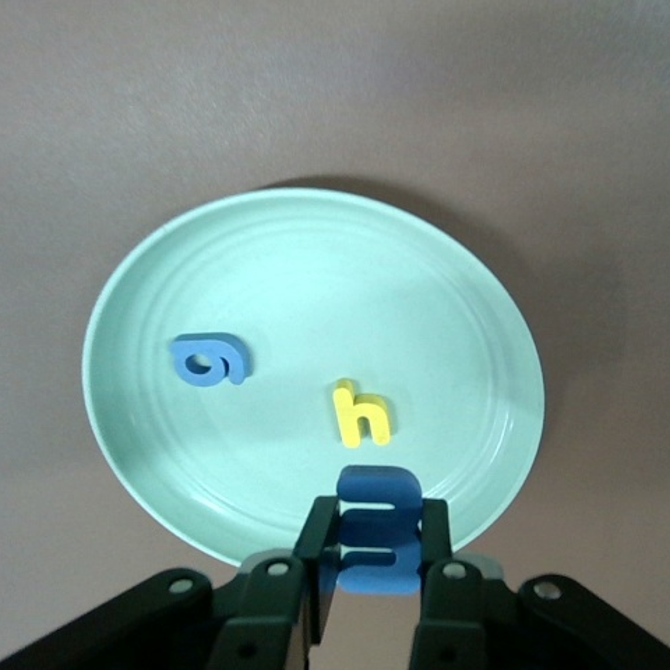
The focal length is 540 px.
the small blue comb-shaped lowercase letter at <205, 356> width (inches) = 1.3
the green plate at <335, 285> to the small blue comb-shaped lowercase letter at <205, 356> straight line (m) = 0.067
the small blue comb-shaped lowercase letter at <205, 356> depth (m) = 0.241
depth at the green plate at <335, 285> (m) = 0.233
